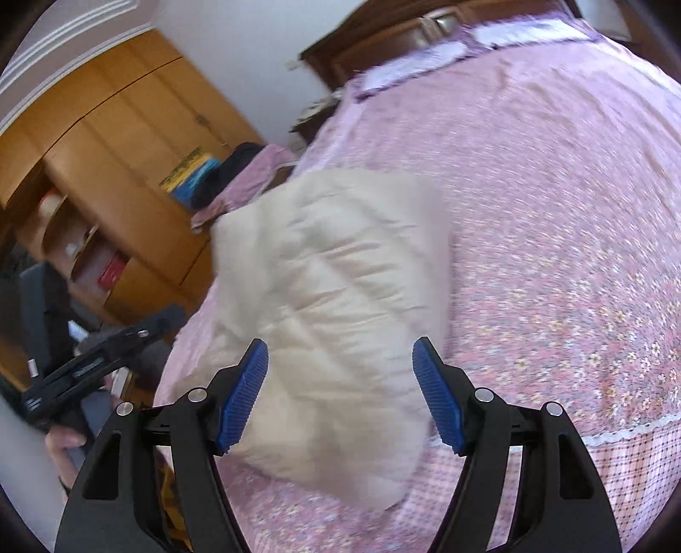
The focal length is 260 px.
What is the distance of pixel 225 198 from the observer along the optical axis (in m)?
1.342

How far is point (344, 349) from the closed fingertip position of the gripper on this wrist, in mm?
34

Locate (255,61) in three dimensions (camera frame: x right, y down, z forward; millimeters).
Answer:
(-673, -1766, 1524)

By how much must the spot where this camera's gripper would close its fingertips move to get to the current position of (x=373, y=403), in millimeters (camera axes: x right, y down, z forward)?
(20, 39, 17)

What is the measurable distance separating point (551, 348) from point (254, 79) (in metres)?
2.475

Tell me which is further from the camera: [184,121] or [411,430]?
[184,121]

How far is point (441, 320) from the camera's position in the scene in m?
0.175

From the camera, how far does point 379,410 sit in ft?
0.473

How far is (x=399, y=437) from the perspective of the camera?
13.8 centimetres

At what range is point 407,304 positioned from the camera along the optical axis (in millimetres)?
166

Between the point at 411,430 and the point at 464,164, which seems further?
the point at 464,164

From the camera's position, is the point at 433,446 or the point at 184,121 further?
the point at 184,121

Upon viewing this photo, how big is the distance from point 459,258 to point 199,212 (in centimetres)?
174.1

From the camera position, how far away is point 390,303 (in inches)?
6.57

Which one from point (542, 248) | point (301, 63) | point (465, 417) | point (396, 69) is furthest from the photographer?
point (301, 63)

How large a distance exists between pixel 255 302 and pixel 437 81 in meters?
0.995

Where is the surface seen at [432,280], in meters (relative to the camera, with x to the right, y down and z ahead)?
(0.067, 0.001, 0.178)

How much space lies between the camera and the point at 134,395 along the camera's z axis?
587mm

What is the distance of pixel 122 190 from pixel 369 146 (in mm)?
1645

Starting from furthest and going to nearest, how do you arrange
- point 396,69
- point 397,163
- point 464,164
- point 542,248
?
point 396,69 > point 397,163 > point 464,164 > point 542,248

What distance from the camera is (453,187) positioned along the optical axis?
0.334 meters

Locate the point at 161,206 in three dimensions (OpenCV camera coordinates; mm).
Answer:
(-1225, -497, 1481)

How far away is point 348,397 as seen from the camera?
152mm

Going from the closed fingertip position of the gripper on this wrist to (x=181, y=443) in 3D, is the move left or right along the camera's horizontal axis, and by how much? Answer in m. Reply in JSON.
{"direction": "left", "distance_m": 0.042}

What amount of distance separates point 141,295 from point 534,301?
1.961m

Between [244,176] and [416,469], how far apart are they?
63.77 inches

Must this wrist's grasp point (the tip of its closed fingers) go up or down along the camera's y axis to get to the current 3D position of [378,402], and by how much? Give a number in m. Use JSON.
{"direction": "down", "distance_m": 0.038}
